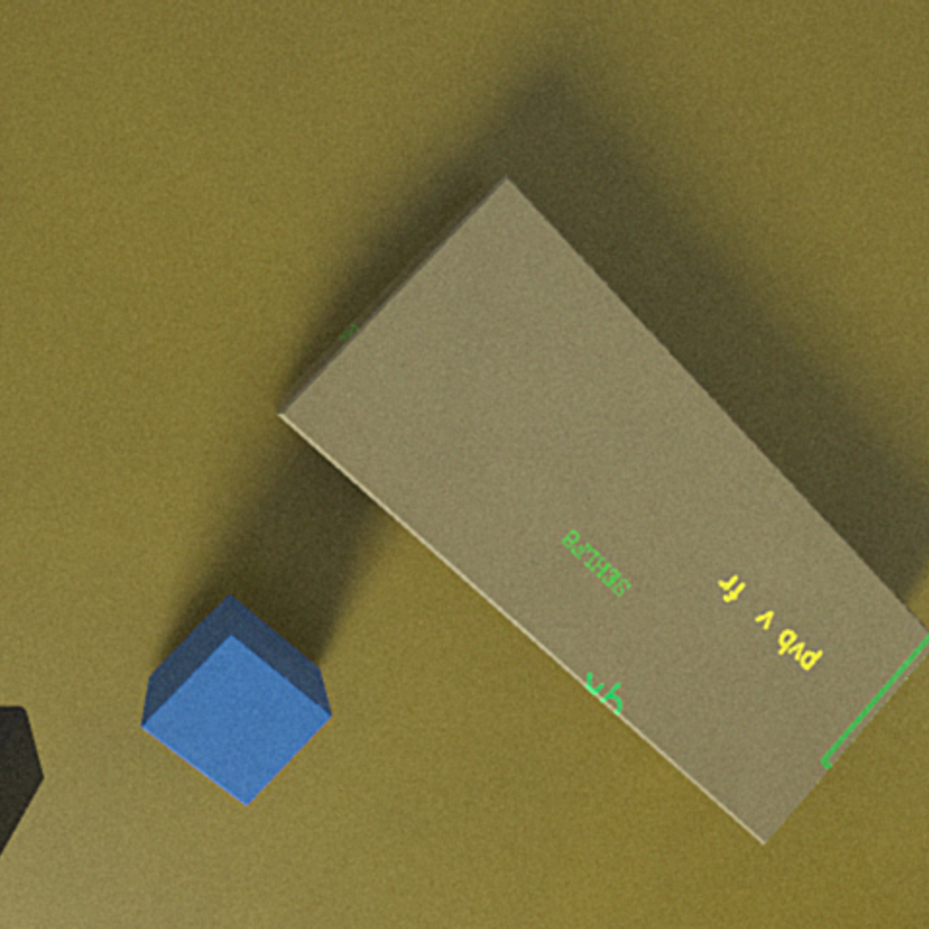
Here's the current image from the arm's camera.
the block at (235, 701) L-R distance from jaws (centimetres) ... left: 6.8
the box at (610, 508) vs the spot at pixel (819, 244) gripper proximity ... box at (610, 508)
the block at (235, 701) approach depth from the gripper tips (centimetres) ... 10.8
